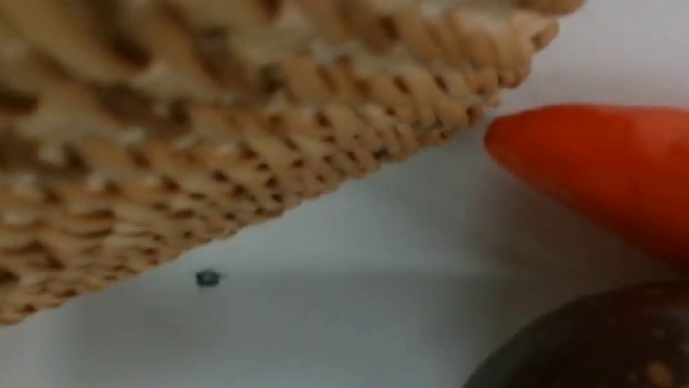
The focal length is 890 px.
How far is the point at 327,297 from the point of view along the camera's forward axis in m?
0.145

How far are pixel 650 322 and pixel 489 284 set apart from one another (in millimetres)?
44

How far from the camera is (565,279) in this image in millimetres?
143

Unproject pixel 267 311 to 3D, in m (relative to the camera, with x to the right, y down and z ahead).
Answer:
(-0.013, 0.019, 0.145)

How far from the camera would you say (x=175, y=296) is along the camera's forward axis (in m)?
0.146

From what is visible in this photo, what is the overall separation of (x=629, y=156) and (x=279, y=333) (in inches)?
2.39

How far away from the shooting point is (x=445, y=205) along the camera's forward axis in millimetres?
144

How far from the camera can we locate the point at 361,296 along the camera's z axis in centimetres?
14.4

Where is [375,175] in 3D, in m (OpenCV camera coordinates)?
(0.005, -0.003, 0.145)

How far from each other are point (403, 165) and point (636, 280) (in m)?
0.042

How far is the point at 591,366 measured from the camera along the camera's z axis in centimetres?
9.8

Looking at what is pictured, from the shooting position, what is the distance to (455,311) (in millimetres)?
143

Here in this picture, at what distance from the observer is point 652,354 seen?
0.315 feet
